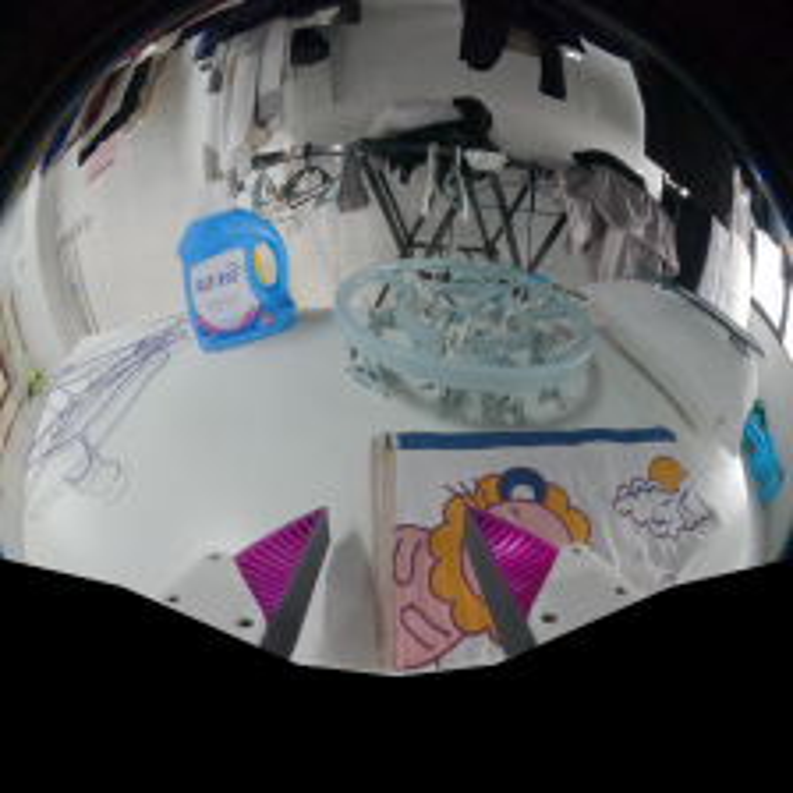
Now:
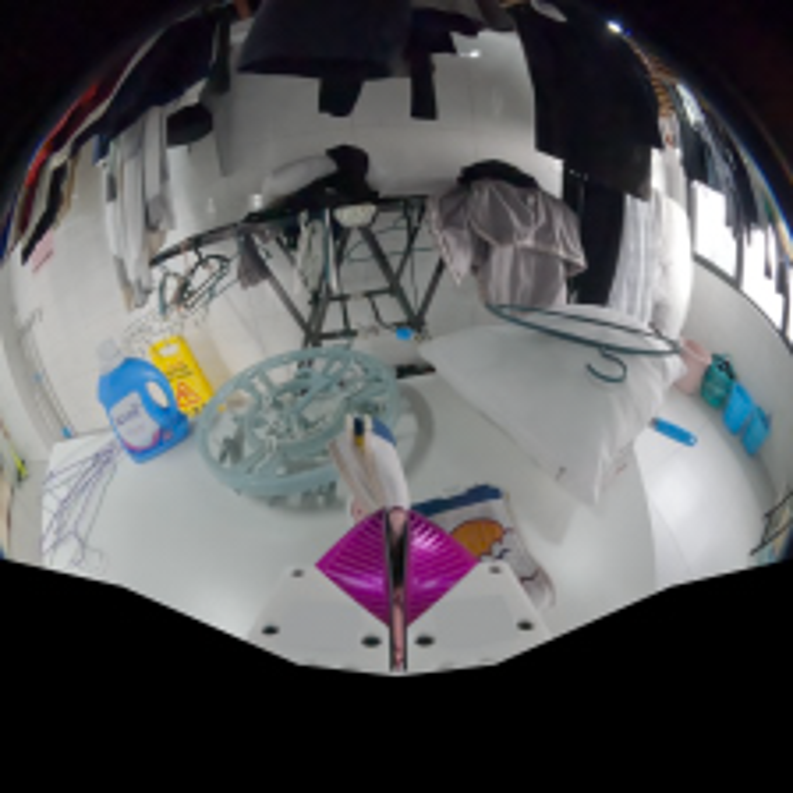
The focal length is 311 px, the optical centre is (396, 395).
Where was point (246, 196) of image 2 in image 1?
[352, 127]
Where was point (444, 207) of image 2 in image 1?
[570, 178]
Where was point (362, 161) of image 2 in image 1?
[487, 117]
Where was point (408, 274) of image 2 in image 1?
[504, 240]
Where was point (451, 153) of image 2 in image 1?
[561, 137]
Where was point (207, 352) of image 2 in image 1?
hidden
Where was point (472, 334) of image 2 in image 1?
[638, 285]
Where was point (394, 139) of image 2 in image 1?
[509, 110]
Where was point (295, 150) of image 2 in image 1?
[411, 95]
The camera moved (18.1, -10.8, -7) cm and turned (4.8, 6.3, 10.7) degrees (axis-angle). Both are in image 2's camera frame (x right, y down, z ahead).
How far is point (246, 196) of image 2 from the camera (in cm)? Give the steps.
In image 1: (352, 127)
Lens distortion: too large to triangulate
Estimated depth ≈ 104.6 cm
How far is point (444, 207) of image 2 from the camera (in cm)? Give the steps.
In image 1: (570, 178)
Lens distortion: too large to triangulate
Estimated depth ≈ 82.6 cm
